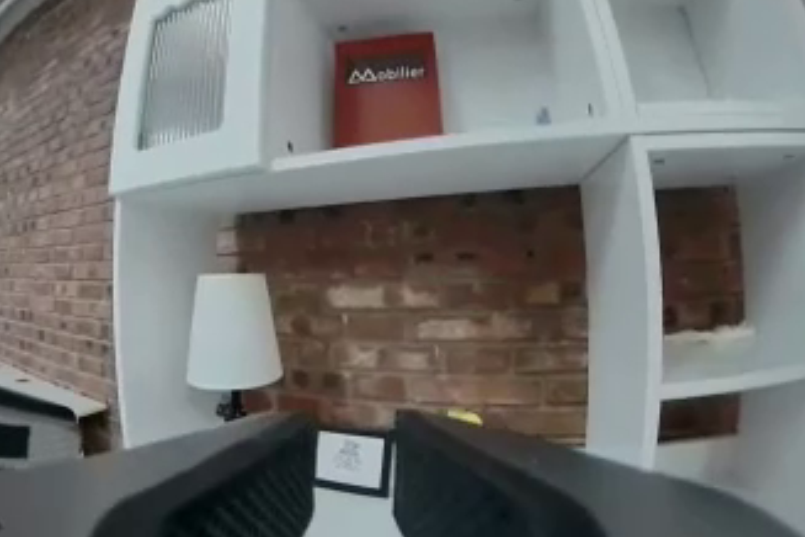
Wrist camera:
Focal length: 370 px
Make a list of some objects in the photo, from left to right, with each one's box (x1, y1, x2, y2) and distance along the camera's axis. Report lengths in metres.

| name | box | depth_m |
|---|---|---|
| white table lamp | [187, 273, 283, 421] | 0.532 |
| red box | [332, 32, 443, 148] | 0.580 |

